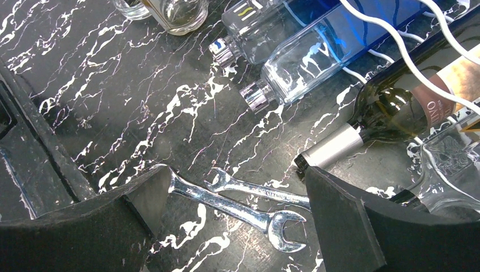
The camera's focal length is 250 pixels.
**Question:** Going by the picture alone, is the wrench located at 225,182 up or down from the wine bottle located at 399,109? One word.
**Answer:** down

**Question:** Which lateral direction decreases the gripper's distance from the wine bottle located at 399,109?
**Answer:** right

**Question:** Look at the wrench located at 225,182: is the wine bottle located at 399,109 to its left or its right in the photo?
**Answer:** right

